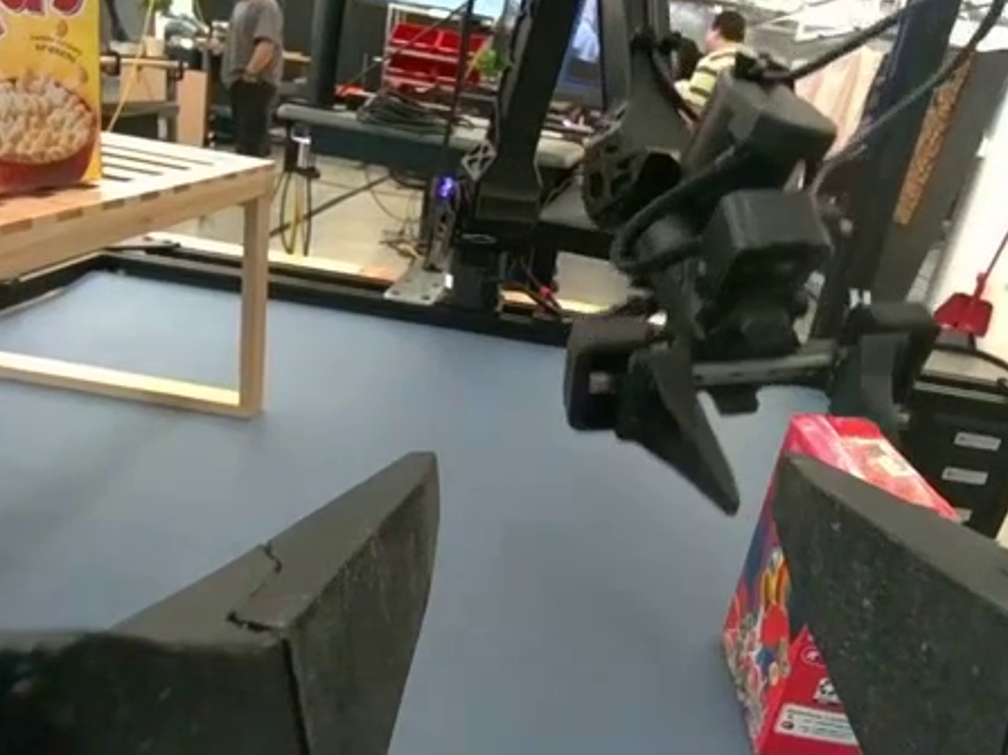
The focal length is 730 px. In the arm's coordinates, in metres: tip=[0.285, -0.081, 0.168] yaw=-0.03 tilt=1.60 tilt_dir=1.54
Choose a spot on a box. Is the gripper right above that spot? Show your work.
Box: at (790, 699)
Where the gripper would land: below the image
Error right in the image: about 0.115 m
Error up in the image: about 0.126 m
Image right, in the arm's axes = (cos(yaw), sin(yaw)) = (cos(-0.03), sin(-0.03)) = (1.000, -0.030)
Image up, in the arm's axes = (-sin(yaw), cos(yaw)) = (0.030, 1.000)
Move = error right * image right + error up * image up = 0.115 * (1.000, -0.030) + 0.126 * (0.030, 1.000) = (0.119, 0.123) m
Goal = tip + move = (0.285, -0.081) + (0.119, 0.123) = (0.404, 0.042) m
Length of the move = sqrt(0.119^2 + 0.123^2) = 0.171 m
Lined up (within 0.02 m)? 0.171 >= 0.02, so no
